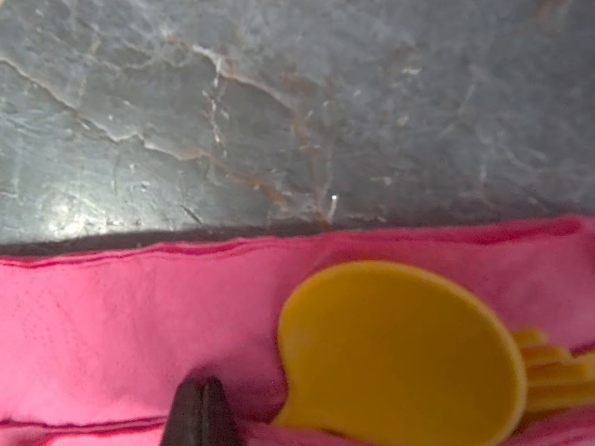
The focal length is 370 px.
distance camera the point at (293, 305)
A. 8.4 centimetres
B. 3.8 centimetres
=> A
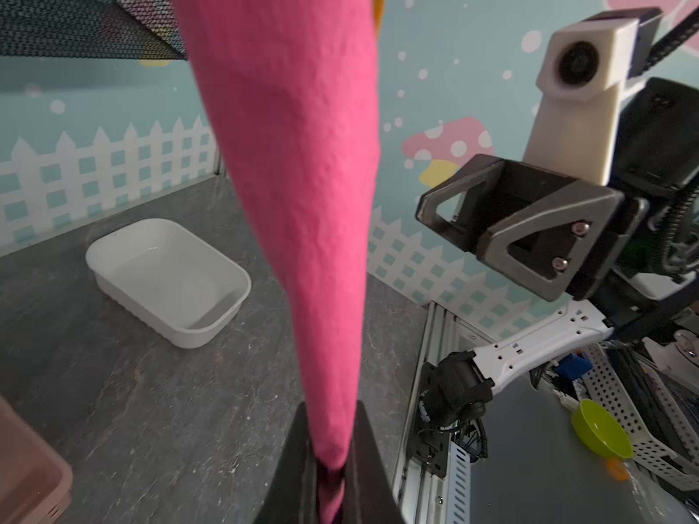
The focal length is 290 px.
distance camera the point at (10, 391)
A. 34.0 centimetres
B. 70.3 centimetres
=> A
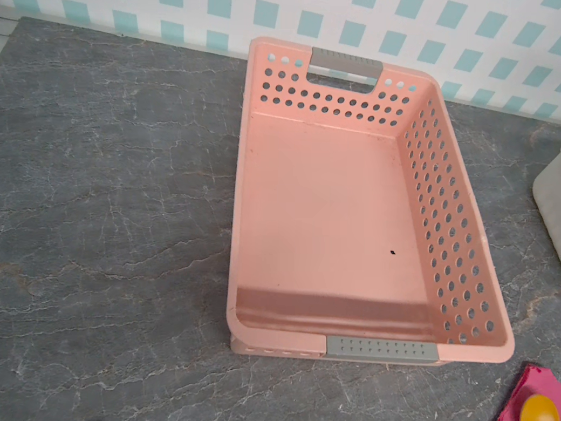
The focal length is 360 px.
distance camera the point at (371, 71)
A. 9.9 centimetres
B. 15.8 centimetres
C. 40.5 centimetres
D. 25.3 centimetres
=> C
